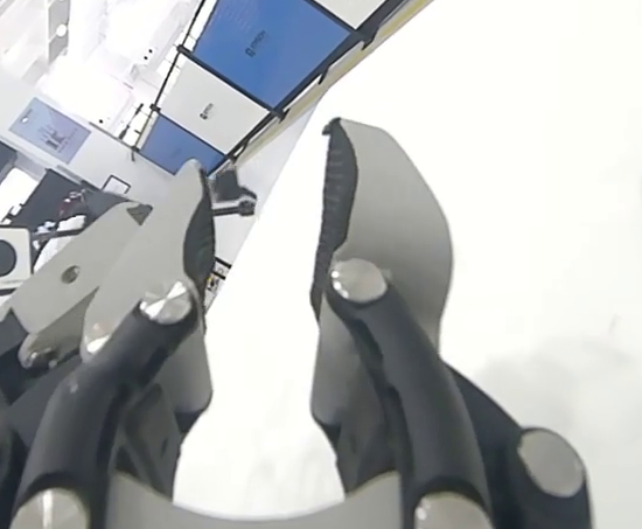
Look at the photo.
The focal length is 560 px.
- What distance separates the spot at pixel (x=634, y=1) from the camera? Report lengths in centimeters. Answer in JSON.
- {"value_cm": 27.9}
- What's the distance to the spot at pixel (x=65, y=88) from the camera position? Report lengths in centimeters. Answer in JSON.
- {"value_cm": 654.2}
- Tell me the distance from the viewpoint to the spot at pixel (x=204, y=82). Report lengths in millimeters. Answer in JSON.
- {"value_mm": 3334}
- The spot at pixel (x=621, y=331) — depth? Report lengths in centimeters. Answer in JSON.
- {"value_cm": 20.8}
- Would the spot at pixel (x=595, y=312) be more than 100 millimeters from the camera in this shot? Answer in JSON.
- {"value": true}
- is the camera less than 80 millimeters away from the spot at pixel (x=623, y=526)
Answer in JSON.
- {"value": false}
